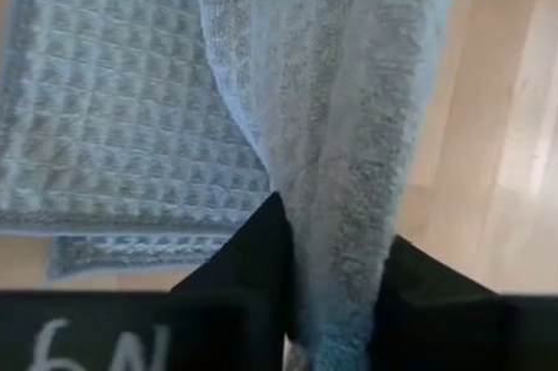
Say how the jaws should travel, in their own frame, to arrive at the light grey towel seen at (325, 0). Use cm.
0.1 cm to the right, then 5.5 cm up, then 0.7 cm back.

